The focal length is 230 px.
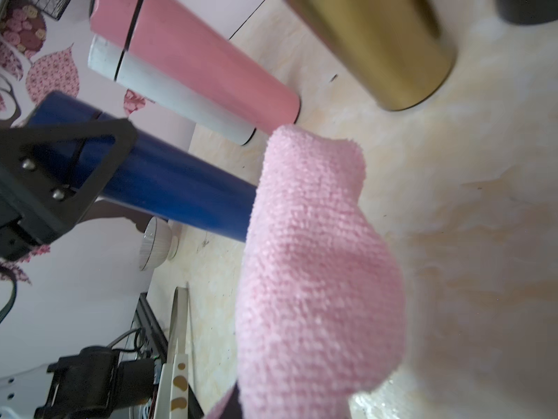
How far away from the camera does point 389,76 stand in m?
0.168

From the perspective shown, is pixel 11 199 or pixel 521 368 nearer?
pixel 521 368

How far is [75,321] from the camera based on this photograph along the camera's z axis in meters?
0.610

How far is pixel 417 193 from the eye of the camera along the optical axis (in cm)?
17.5

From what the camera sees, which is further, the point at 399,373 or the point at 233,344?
the point at 233,344

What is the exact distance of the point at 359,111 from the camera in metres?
0.237

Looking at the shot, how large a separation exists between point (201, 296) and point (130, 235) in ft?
1.295

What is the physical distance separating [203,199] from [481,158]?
0.719 ft

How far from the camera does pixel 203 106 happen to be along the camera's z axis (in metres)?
0.342

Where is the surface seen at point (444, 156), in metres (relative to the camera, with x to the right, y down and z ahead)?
(0.120, -0.036, 0.166)

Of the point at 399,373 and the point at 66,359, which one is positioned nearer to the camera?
the point at 399,373

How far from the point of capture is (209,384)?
325 mm

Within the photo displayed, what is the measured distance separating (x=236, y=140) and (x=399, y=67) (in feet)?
0.926

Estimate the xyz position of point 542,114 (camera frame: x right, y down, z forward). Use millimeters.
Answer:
(153, -52, 132)

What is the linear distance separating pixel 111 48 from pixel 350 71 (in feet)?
0.907

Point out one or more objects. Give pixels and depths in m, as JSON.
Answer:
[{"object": "bunched pink cloth", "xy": [317, 272], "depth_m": 0.056}]

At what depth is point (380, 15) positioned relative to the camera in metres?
0.134

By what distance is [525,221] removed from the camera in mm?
128
